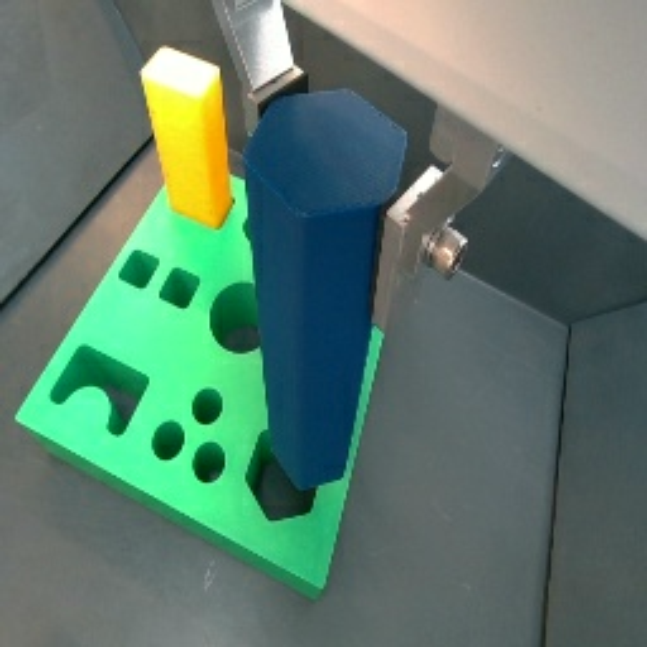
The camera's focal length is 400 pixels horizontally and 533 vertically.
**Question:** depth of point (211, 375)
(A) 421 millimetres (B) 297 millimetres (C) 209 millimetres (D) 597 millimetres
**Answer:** B

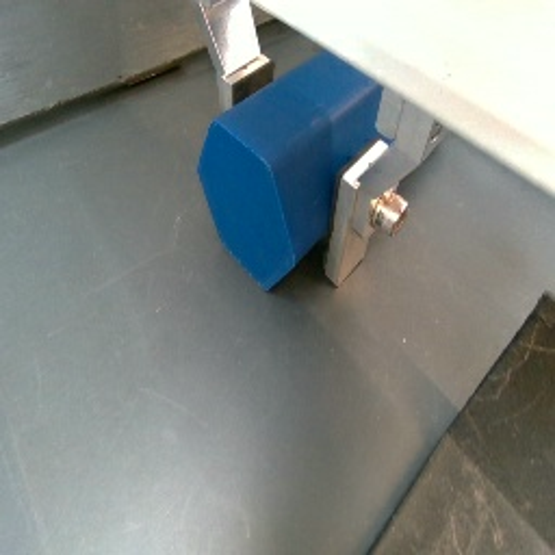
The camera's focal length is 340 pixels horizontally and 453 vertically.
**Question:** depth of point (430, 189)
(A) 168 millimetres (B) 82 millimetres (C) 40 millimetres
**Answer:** A

